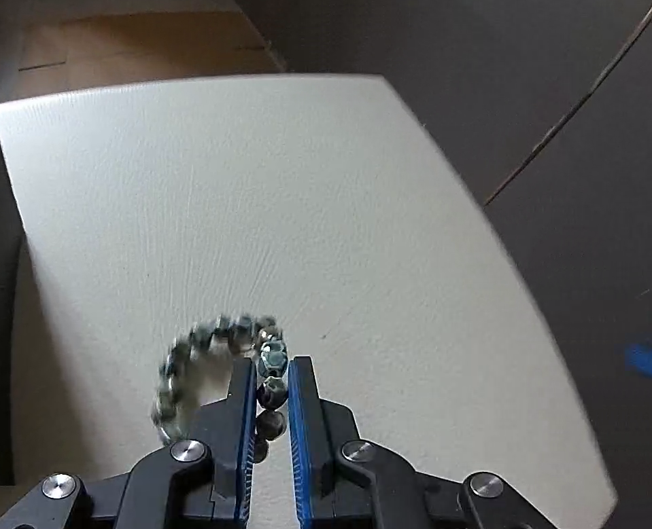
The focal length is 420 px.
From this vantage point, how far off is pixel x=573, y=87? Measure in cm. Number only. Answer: 46.9
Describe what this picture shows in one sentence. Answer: A black two-jawed gripper is positioned at a dark beaded bracelet above a smooth white surface, with a dark grey floor around it.
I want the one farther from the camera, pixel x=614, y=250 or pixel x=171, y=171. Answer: pixel x=614, y=250
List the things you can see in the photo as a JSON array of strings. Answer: ["beaded bracelet", "black gripper jaws", "white surface", "dark grey floor", "brown cardboard-like item", "blue mark"]
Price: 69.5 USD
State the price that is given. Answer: 69.5 USD
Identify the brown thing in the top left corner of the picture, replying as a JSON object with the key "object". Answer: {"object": "flat brown item that looks like cardboard"}
